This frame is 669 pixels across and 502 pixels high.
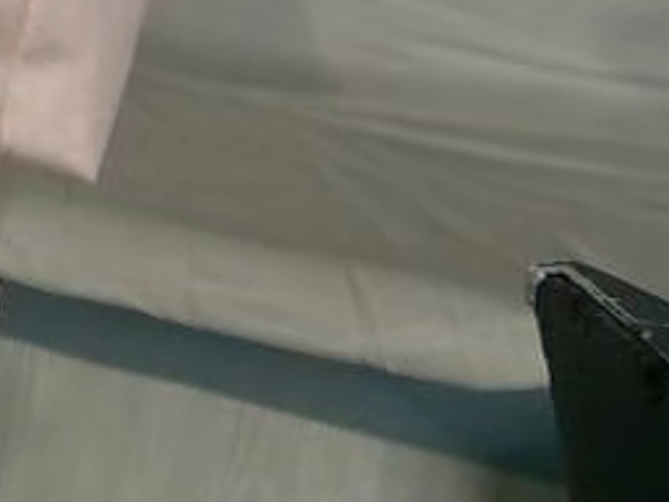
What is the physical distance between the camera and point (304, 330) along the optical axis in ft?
1.319

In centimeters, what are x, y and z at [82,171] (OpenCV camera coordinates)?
(-5.0, -1.6, 21.0)

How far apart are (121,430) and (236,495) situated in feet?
0.241

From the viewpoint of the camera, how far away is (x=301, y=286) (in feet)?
1.220

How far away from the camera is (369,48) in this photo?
0.250m

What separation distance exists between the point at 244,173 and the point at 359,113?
54 millimetres

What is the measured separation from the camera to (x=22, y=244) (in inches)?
15.94

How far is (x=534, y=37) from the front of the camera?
9.38 inches

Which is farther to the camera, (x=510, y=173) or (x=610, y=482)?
(x=510, y=173)

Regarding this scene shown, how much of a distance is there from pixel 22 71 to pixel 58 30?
0.010m

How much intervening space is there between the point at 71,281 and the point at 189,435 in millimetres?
208

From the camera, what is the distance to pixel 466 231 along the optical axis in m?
0.309

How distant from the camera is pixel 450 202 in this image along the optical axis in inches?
11.65

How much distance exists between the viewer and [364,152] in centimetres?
28.4

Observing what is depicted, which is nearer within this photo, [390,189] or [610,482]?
[610,482]

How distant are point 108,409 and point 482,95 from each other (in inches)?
16.08

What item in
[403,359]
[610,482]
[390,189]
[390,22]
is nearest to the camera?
[610,482]

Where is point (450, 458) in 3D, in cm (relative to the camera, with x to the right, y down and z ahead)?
(6.2, 11.3, 61.2)

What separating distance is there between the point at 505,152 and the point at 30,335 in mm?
409

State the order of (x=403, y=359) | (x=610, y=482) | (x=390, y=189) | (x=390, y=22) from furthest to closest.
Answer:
(x=403, y=359) → (x=390, y=189) → (x=390, y=22) → (x=610, y=482)

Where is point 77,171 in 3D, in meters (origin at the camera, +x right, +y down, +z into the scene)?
(-0.051, -0.016, 0.210)

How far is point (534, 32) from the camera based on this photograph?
0.238 metres
